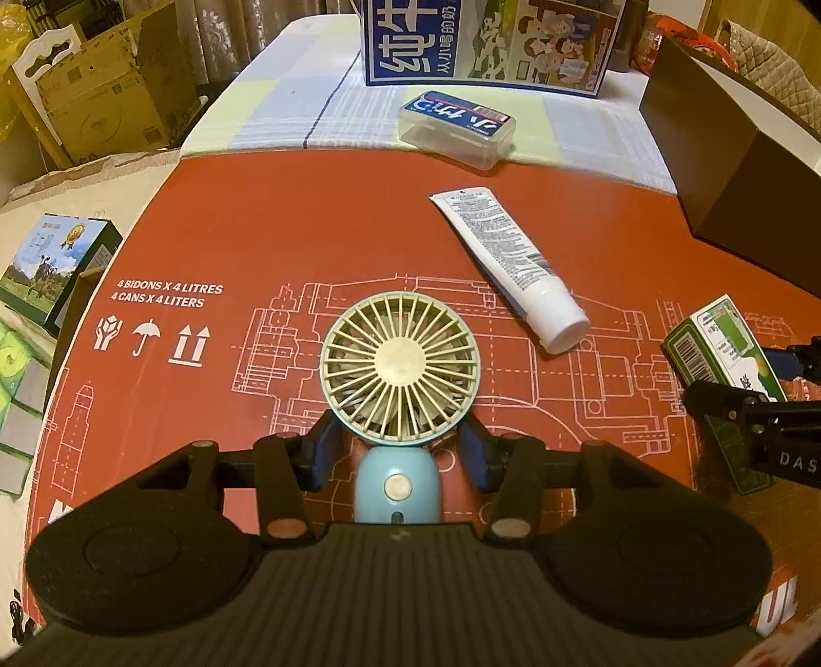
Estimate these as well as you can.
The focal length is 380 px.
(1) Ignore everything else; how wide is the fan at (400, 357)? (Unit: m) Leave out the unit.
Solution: 0.06
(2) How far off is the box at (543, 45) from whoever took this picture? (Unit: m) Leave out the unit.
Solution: 0.30
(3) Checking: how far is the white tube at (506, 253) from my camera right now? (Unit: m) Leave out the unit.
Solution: 0.21
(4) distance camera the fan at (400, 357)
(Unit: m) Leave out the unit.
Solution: 0.14
